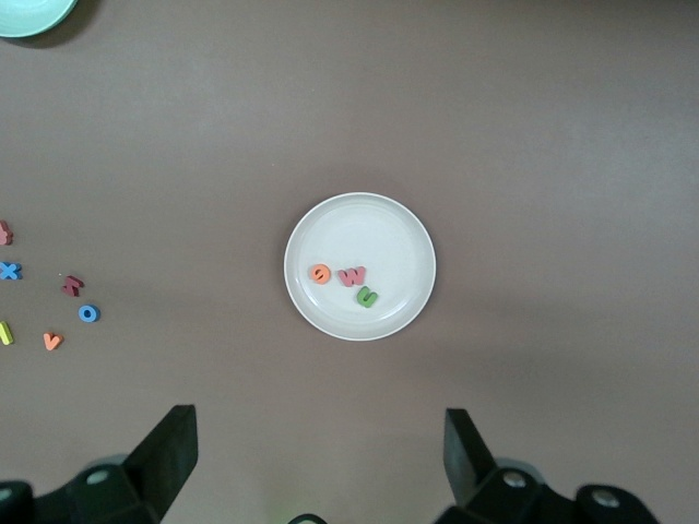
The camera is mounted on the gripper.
(1) How far does the arm still need to advance before the fingertips are even with the plate seen at (369, 231)?
1) 235 mm
2) 407 mm
Solution: 2
(2) Does the direction the gripper faces take it within 50 mm of the plate seen at (369, 231)?
1) Yes
2) No
Solution: 2
